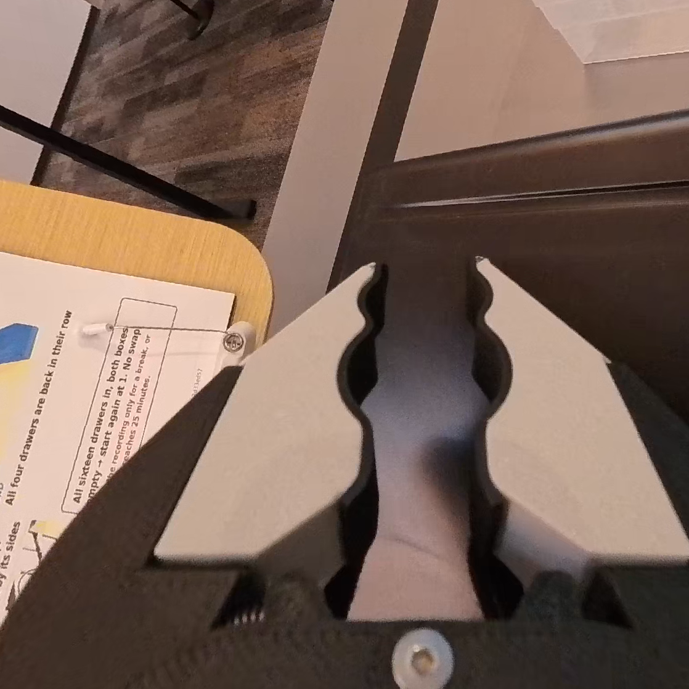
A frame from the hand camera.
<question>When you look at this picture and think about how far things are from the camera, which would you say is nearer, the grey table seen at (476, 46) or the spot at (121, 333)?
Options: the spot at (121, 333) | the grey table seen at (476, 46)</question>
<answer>the spot at (121, 333)</answer>
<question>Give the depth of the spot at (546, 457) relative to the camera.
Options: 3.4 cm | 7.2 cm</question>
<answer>7.2 cm</answer>
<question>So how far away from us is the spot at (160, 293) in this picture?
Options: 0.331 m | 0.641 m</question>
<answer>0.331 m</answer>
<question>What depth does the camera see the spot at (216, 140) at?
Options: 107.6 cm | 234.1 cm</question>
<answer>234.1 cm</answer>
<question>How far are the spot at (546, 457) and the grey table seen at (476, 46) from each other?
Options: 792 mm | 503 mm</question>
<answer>503 mm</answer>
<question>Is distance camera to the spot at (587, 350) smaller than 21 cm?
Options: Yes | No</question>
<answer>Yes</answer>
